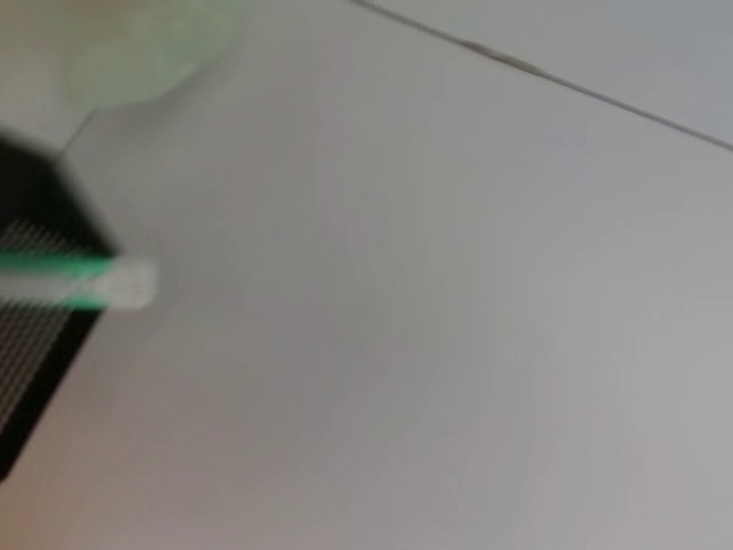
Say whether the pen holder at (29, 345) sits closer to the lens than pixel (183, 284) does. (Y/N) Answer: Y.
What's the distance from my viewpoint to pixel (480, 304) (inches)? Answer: About 13.5 in.
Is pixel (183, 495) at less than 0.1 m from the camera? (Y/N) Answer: N.
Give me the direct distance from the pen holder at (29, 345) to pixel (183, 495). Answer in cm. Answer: About 11.9 cm.
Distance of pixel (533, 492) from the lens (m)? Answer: About 0.310 m.
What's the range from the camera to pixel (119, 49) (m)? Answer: About 0.318 m.
